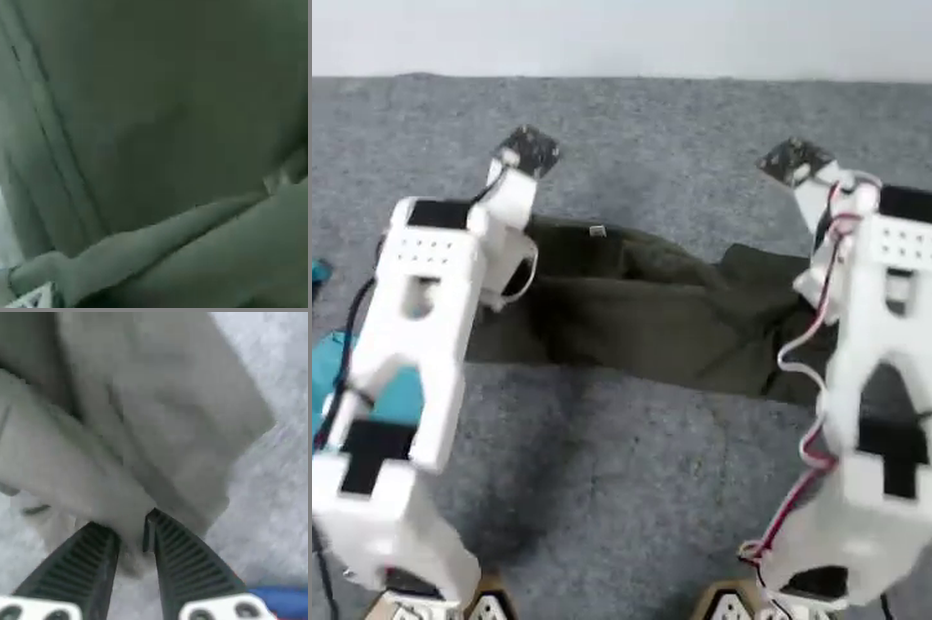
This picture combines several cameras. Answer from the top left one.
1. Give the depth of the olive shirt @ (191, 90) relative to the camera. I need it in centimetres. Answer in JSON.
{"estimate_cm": 17.3}
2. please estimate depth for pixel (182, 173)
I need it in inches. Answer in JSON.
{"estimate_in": 6.9}
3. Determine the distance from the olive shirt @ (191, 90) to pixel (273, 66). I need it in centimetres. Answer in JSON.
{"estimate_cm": 2.4}
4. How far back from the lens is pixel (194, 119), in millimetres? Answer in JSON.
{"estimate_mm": 173}
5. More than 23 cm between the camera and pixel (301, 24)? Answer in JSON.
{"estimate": false}
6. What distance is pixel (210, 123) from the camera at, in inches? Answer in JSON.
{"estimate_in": 6.8}
